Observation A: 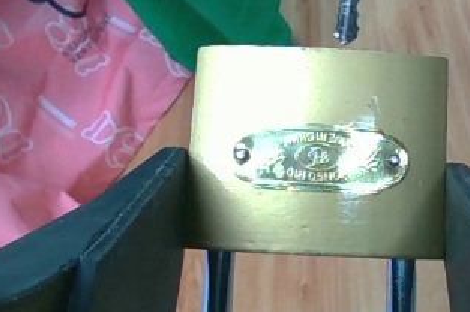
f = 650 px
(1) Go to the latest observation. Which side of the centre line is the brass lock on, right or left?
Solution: Right
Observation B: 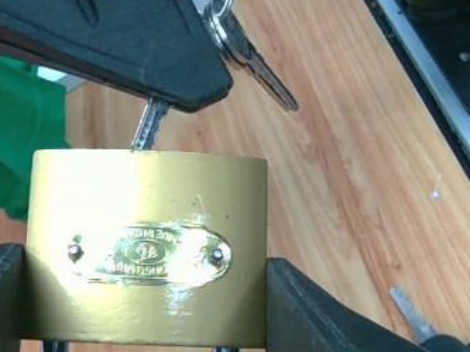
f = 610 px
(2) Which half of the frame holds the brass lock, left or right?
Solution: Left
